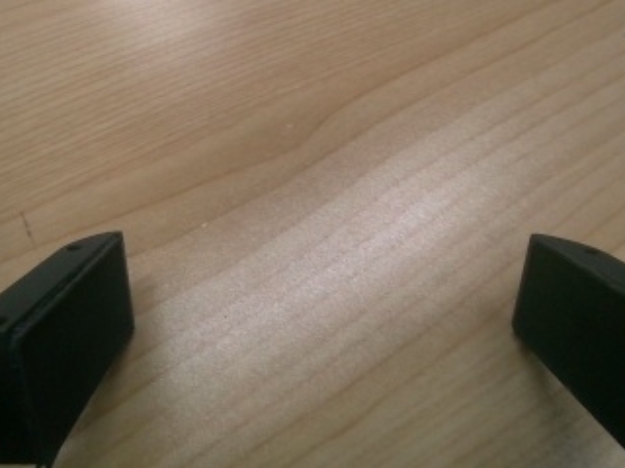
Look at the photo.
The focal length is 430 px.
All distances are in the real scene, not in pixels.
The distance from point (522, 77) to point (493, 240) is 6 centimeters.
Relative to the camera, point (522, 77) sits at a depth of 14 centimeters.
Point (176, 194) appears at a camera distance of 11 centimeters.
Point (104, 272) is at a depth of 8 centimeters.
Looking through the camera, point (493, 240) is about 11 centimeters away.
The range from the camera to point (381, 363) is 10 centimeters.
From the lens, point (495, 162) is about 12 centimeters away.
